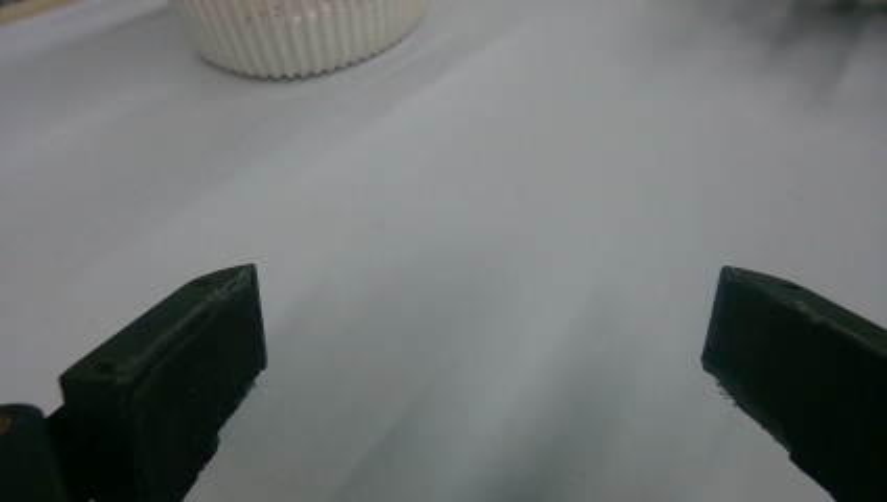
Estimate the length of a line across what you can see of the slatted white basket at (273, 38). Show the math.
True size ≈ 11.2 cm
Opposite edges: (191, 38), (400, 38)
Apparent size = 400 − 191 = 209 px
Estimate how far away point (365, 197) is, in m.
0.193
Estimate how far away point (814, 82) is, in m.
0.251
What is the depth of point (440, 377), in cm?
14.4
